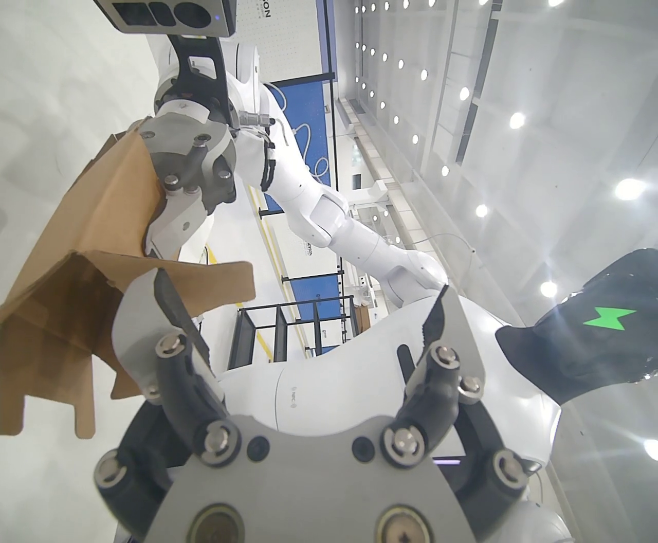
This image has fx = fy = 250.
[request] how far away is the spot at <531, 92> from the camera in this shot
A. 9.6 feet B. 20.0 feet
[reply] A
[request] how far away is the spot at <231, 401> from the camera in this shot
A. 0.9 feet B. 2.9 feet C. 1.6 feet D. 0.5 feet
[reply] C
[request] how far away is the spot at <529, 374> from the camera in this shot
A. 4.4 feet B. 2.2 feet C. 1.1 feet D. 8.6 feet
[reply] C
